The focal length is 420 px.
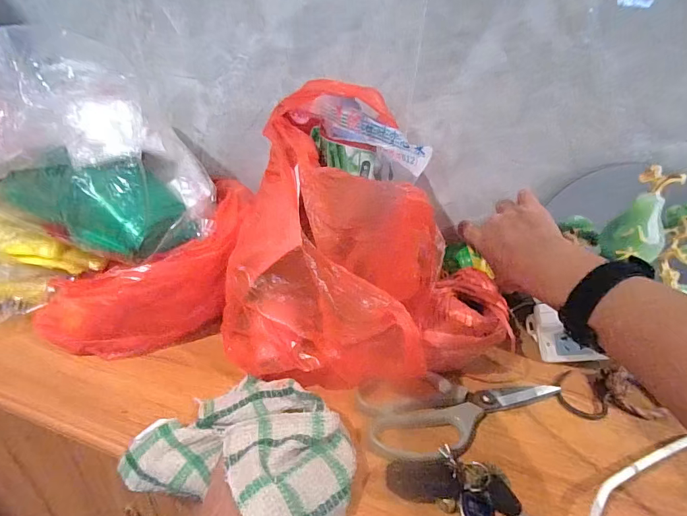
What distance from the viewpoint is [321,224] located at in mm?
351

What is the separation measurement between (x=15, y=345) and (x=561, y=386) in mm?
554

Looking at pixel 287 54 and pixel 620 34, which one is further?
pixel 287 54

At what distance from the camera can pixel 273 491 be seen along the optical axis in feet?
0.921

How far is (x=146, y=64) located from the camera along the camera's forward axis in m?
0.541

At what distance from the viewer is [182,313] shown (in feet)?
1.393

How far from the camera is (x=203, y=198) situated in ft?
1.556

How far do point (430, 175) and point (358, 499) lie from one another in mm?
345

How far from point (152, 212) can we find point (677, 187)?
20.61 inches

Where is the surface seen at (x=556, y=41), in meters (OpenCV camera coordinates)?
(0.201, -0.205, 0.394)

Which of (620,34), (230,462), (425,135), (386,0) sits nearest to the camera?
(230,462)

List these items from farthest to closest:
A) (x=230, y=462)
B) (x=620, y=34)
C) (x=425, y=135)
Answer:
(x=425, y=135) → (x=620, y=34) → (x=230, y=462)

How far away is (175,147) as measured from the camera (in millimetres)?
485

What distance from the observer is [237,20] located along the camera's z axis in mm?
480

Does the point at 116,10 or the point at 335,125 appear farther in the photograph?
the point at 116,10

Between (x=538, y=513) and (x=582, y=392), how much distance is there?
14.6 cm

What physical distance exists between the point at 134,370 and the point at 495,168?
44.4cm

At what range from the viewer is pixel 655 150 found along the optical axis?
413 millimetres

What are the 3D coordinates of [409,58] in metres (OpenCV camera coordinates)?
(0.070, -0.212, 0.443)

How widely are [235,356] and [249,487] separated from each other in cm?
14.0

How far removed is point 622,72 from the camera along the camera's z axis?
1.272ft

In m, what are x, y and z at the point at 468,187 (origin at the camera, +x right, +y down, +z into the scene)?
(0.148, -0.084, 0.493)

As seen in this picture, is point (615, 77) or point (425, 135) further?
point (425, 135)
